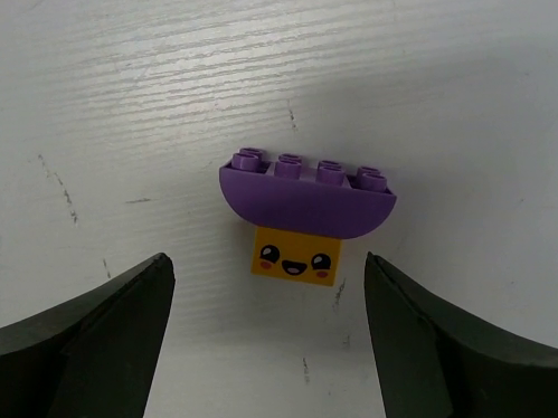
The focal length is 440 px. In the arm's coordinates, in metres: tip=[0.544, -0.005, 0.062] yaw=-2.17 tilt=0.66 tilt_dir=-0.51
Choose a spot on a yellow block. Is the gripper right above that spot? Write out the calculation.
Yellow block: at (300, 257)
Going straight down, the gripper lands at: (273, 249)
Gap right in the picture ≈ 0.011 m
Gap up in the picture ≈ -0.003 m
Picture right, in the arm's axes = (cos(yaw), sin(yaw)) = (cos(-2.17), sin(-2.17)) = (-0.564, -0.826)
Picture up, in the arm's axes = (-sin(yaw), cos(yaw)) = (0.826, -0.564)
Move = gap right × picture right + gap up × picture up = 0.011 × (-0.564, -0.826) + (-0.003) × (0.826, -0.564) = (-0.009, -0.007) m
New position = tip + move = (0.544, -0.005) + (-0.009, -0.007) = (0.535, -0.012) m
Distance to move = √((-0.009)² + (-0.007)²) = 0.011 m
Lined up (within 0.02 m)? 0.011 < 0.02, so yes
